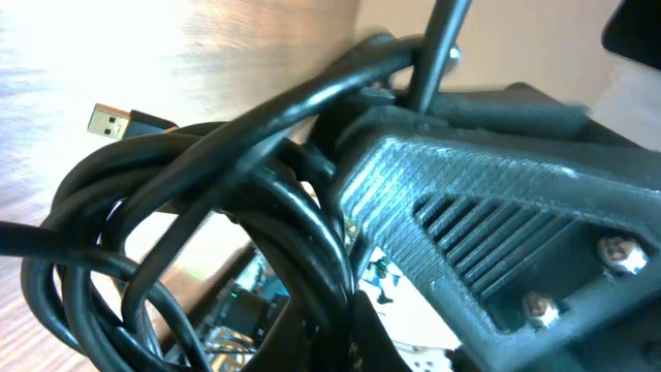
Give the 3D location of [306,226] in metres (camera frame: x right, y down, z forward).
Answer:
(-0.006, 0.009, 0.077)

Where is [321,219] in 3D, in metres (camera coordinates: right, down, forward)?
(-0.002, 0.007, 0.078)

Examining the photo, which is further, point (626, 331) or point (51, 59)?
point (51, 59)

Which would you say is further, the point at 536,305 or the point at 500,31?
the point at 500,31

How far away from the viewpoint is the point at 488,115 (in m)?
0.079

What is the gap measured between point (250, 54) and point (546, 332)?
1.293ft

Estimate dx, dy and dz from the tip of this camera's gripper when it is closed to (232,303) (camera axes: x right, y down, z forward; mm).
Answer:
(-146, 140, 405)

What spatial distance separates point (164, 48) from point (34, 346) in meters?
0.246

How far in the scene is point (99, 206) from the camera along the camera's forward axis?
0.079 m

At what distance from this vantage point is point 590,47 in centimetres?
67.8

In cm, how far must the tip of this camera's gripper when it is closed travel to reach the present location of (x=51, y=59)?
21.7

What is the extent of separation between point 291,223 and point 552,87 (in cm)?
84.8

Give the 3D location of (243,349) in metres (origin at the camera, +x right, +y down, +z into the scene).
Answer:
(-0.132, 0.243, 0.498)

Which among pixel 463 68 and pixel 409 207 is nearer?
pixel 409 207

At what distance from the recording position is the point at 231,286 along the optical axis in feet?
1.682

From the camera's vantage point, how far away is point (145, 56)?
0.252 metres

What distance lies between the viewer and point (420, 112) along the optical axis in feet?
0.214

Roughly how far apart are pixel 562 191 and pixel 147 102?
0.955 feet

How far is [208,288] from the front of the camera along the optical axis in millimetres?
492

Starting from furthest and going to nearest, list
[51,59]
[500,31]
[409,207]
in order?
[500,31]
[51,59]
[409,207]

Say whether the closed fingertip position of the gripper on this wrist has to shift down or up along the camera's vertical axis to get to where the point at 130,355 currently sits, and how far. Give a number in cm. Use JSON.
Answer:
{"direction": "down", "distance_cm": 1.7}

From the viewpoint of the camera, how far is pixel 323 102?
6.5 centimetres

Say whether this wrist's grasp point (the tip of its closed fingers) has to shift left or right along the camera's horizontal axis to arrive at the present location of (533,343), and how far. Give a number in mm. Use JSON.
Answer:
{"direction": "right", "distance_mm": 52}

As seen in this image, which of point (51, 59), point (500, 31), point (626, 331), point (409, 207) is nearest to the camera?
point (409, 207)

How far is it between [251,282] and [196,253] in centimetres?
16.7

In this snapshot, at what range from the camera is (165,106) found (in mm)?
291

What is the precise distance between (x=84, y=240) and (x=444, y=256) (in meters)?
0.085
